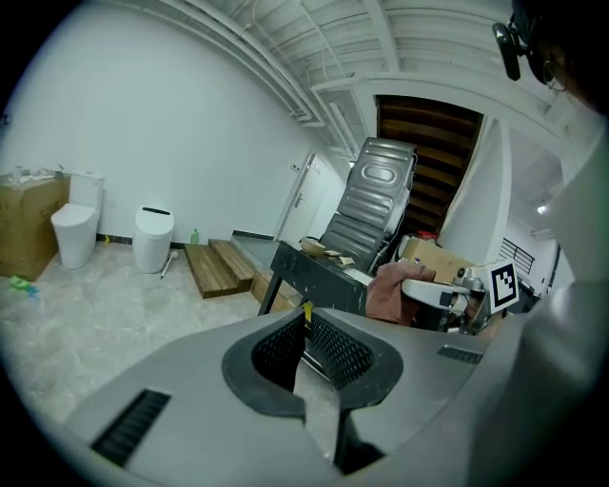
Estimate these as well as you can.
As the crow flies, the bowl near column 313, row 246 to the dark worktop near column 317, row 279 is 0.138 m.
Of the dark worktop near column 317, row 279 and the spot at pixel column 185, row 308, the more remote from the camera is the spot at pixel column 185, row 308.
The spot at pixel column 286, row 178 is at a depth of 2.602 m.
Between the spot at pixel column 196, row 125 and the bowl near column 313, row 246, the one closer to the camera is the bowl near column 313, row 246.
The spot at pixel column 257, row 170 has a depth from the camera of 2.083 m.
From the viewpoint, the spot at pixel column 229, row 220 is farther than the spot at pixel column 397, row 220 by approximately 0.970 m.
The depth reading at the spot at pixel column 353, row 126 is 2.145 m.
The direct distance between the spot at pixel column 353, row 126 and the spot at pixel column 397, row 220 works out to 2.155 m.
